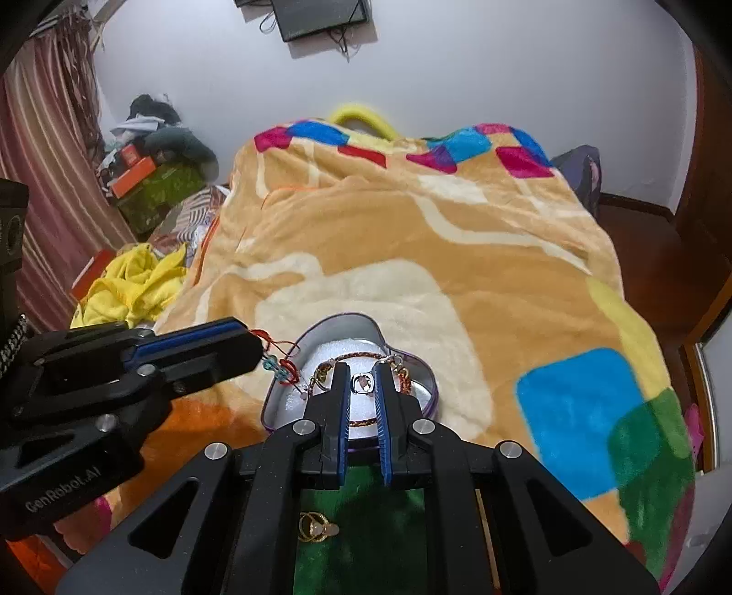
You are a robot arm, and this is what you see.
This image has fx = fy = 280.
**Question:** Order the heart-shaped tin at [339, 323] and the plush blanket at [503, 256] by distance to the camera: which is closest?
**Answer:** Closer: the heart-shaped tin

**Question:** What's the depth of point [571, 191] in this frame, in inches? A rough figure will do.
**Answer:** I'd say 16 inches.

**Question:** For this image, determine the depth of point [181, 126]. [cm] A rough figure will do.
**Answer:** That's 122 centimetres.

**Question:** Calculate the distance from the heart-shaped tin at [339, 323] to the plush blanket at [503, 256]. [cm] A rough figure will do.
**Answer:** About 16 centimetres, straight-line.

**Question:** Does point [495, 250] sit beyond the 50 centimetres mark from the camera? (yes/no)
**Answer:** No

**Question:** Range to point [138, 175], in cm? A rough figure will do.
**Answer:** Maybe 106 centimetres.

